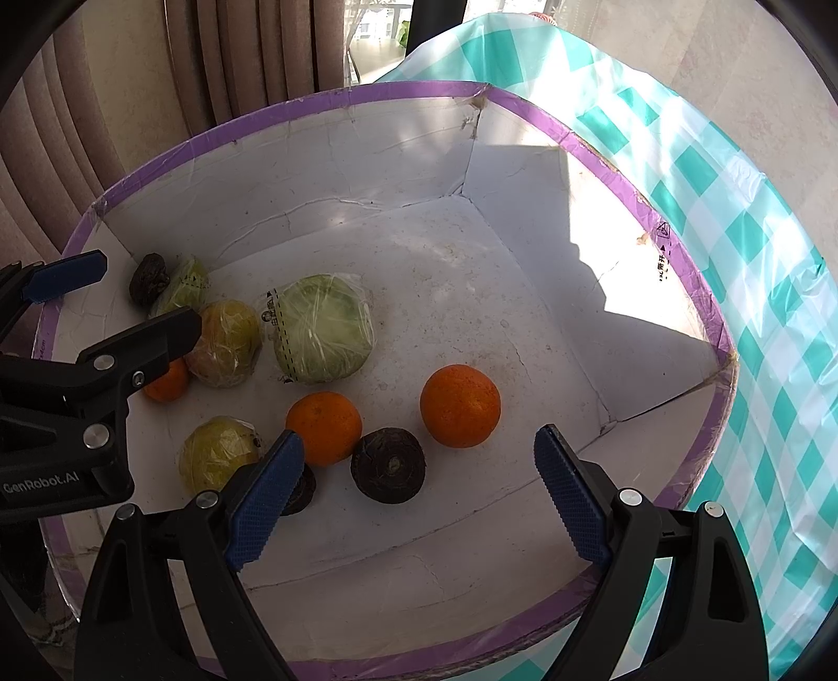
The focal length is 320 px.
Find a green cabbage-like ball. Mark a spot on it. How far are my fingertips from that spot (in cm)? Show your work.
Where the fingertips would meet: at (424, 436), depth ≈ 12.9 cm
Green cabbage-like ball: at (324, 339), depth ≈ 17.1 cm
Ahead = object depth - fingertip depth = 17.1 - 12.9 = 4.2 cm
Right of the fingertips ≈ -5.4 cm
Down from the fingertips ≈ -4.1 cm
Total distance = √(ahead² + right² + down²) = √(4.2² + (-5.4)² + (-4.1)²) = 8.0 cm
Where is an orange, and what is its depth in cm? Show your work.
Position in the image: (458, 403)
Opposite edges: (460, 364), (460, 448)
Apparent size = 448 - 364 = 84 px
Real size ≈ 4.6 cm
Depth = focal length × real size / apparent size = 320 × 4.6 / 84 = 17.5 cm
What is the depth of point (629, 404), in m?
0.180
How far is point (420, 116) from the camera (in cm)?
19.3
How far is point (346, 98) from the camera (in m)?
0.164
